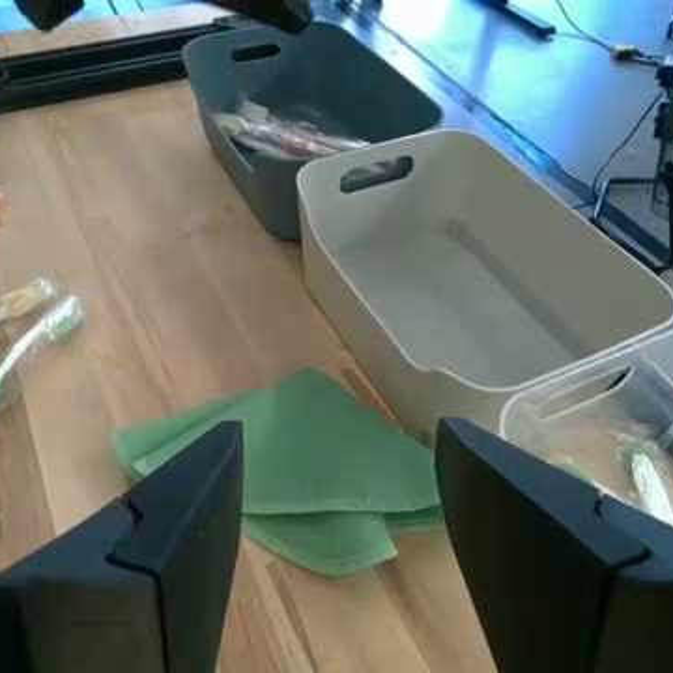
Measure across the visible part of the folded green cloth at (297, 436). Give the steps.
Physical size ≈ 10.1 cm
Opposite edges: (247, 536), (329, 376)
Apparent size = √((329 - 247)² + (536 - 376)²) = 180 px
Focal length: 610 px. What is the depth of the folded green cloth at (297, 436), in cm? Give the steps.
Distance from the camera = focal length × physical size / apparent size = 610 × 10.1 / 180 = 34.2 cm
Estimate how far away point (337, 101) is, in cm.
54.0
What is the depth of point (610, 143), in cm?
216.4
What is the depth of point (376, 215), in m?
0.423
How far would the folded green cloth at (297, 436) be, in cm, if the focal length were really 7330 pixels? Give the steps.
Distance from the camera = focal length × physical size / apparent size = 7330 × 10.1 / 180 = 411.3 cm
